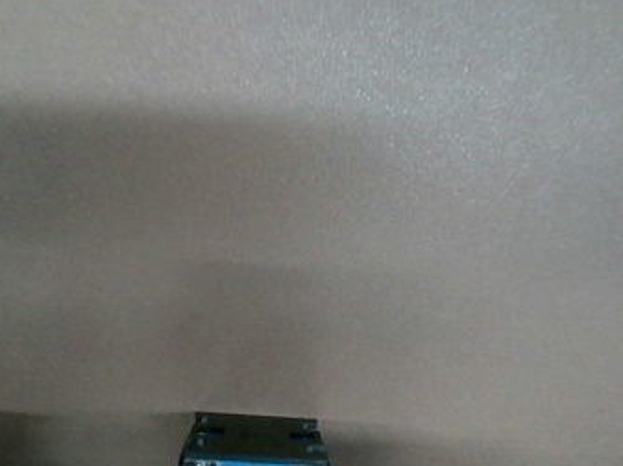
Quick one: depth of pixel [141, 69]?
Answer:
172 millimetres, roughly.
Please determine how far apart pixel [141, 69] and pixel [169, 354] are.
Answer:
Looks like 70 millimetres.
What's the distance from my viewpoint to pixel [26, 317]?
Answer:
The depth is 179 millimetres.
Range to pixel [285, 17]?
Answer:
It's 172 millimetres away.
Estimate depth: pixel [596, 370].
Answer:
192 millimetres.
